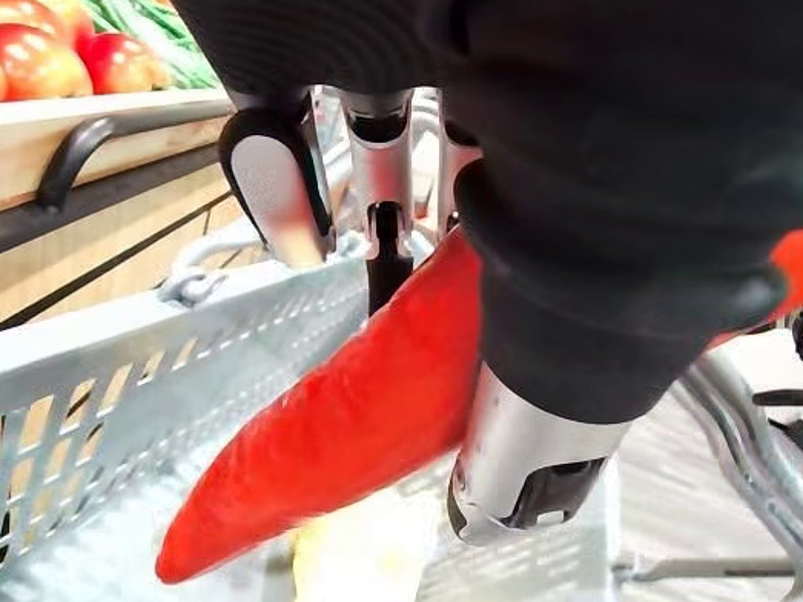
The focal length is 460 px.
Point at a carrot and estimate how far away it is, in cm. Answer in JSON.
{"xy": [384, 406], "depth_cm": 9.9}
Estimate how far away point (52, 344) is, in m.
0.156
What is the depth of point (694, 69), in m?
0.043
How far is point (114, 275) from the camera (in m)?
0.478
